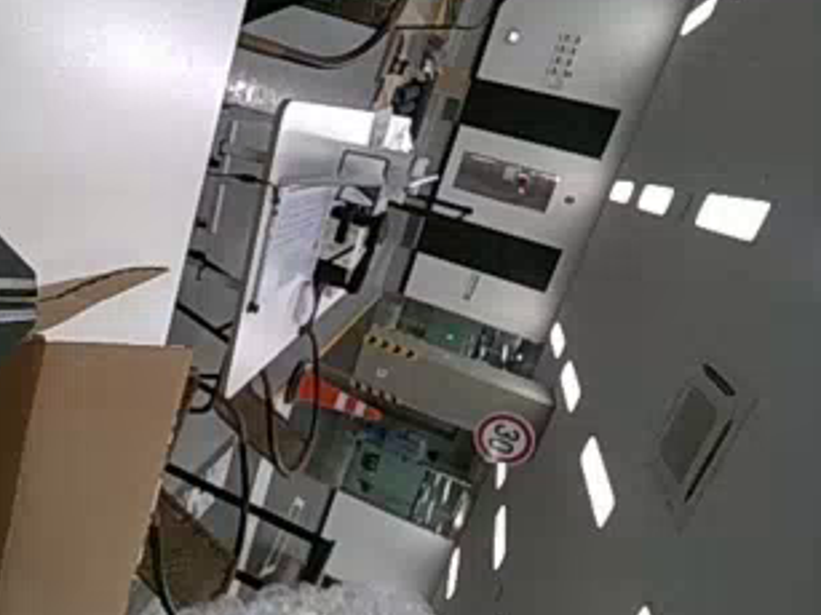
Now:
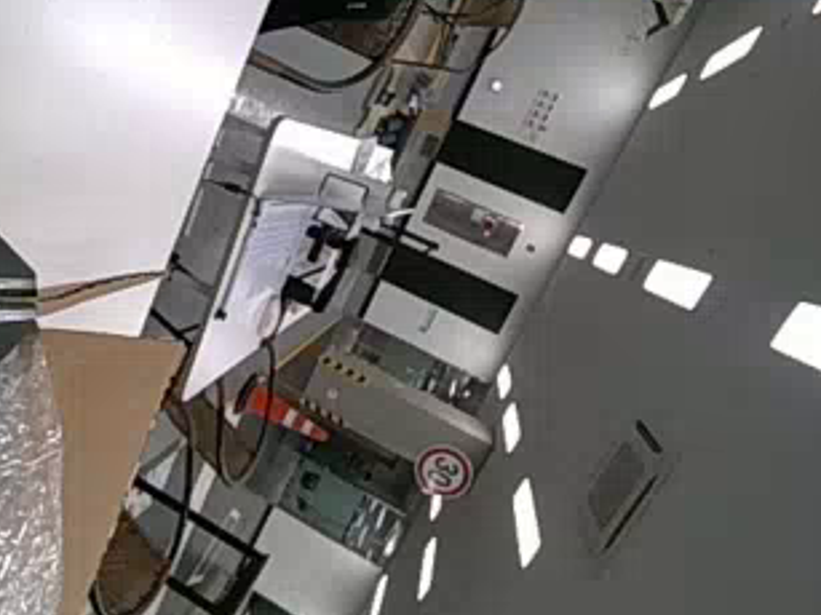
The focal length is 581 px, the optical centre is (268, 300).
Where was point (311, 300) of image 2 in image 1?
[344, 282]
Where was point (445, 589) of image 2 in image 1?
[520, 556]
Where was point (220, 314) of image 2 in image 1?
[252, 307]
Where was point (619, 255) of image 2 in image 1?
[665, 194]
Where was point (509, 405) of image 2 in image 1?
[565, 363]
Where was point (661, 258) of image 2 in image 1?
[712, 191]
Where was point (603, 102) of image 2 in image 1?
[629, 38]
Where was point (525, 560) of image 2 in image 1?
[600, 520]
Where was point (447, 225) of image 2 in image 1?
[479, 188]
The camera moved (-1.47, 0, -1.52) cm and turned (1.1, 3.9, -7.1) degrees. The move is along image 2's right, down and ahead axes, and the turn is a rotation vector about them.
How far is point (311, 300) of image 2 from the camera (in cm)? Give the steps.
Match in image 1: (344, 282)
Lens distortion: small
Without the rotation = (344, 282) rotated by (-1.1, -3.9, 7.1) degrees = (305, 300)
Parallax in x = 305 − 311 = -6 px, too small to triangulate
Depth ≈ 147.2 cm
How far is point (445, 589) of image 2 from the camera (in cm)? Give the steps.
Match in image 1: (520, 556)
Lens distortion: small
Without the rotation = (520, 556) rotated by (-1.1, -3.9, 7.1) degrees = (443, 589)
Parallax in x = 443 − 445 = -2 px, too small to triangulate
Depth ≈ 649.1 cm
